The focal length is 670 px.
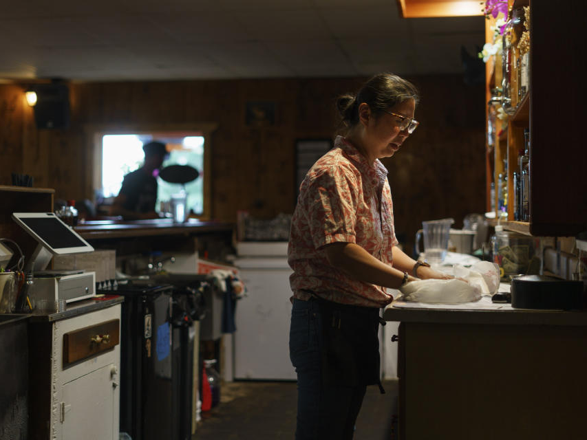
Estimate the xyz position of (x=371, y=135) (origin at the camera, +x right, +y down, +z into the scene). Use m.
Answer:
(0.22, -0.24, 1.88)

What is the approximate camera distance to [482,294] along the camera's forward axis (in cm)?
202

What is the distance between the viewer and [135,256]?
13.1 ft

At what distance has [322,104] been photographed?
695 cm

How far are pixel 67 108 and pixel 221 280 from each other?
3.72 meters

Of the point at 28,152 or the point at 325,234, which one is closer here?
the point at 325,234

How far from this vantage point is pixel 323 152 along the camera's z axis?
7.04 m

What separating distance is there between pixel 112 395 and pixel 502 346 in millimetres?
1621

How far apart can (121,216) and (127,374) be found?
278cm

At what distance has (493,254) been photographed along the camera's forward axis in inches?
123

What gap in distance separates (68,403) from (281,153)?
4.89 meters

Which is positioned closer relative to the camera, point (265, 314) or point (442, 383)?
point (442, 383)

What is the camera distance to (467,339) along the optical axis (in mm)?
1753

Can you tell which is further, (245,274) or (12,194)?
(245,274)

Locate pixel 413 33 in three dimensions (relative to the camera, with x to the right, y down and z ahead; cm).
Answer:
(94, -147, 530)

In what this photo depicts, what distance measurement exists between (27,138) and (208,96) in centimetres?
206

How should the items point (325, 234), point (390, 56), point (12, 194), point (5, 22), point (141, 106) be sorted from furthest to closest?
1. point (141, 106)
2. point (390, 56)
3. point (5, 22)
4. point (12, 194)
5. point (325, 234)

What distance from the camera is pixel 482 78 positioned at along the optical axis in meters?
5.09

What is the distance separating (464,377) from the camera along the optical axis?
175cm

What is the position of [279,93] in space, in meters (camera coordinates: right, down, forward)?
(-0.15, -1.32, 7.01)

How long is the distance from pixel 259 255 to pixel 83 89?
3.29 meters

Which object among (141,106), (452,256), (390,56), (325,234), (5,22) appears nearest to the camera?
(325,234)

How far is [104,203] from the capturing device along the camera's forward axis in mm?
6856
